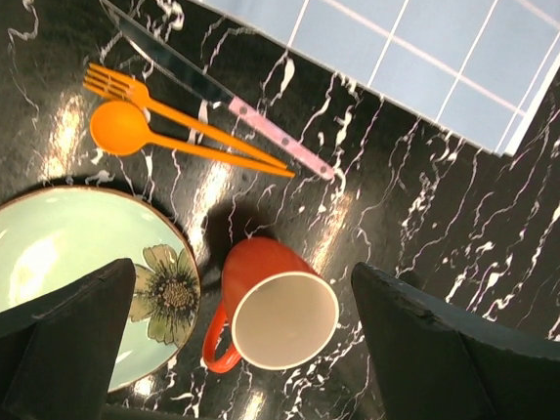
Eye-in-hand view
**Question:** Which image direction, left or right, takes a centred tool away from the pale green round plate at <48, 237>?
**Answer:** right

**Question:** Moving the pale green round plate at <48, 237> the greatest distance sideways to touch a side border, which border, right or left, would it touch?
**Answer:** right

